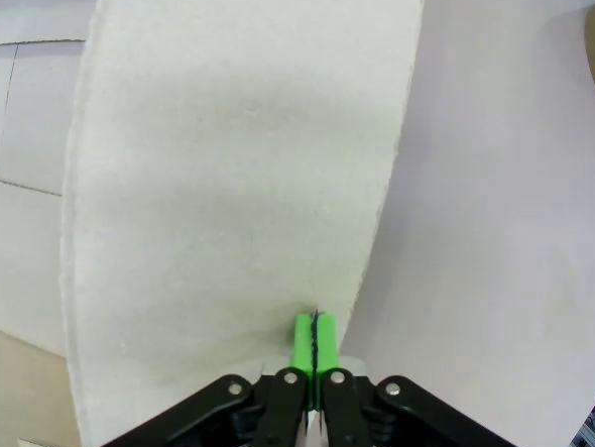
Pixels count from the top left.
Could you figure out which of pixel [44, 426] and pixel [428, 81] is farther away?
Pixel [44, 426]
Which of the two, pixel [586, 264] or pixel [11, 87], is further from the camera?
Pixel [586, 264]
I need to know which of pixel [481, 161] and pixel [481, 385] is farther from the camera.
Pixel [481, 385]
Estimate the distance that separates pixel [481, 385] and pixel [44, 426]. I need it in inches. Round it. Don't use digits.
Fifteen inches
